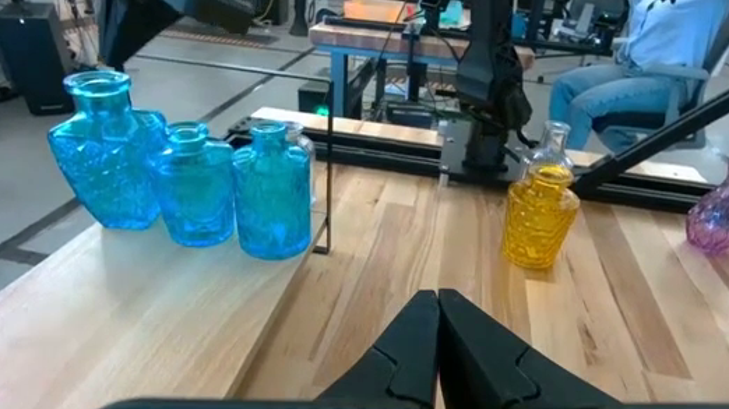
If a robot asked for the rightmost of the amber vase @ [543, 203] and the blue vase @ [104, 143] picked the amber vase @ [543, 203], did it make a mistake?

no

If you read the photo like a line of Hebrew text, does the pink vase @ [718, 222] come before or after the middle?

before

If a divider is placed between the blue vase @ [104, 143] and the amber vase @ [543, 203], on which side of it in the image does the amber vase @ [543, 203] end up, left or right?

right

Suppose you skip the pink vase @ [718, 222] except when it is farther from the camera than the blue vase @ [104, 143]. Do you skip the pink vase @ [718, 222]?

no

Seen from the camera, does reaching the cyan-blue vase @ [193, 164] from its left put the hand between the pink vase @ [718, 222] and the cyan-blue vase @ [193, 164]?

no

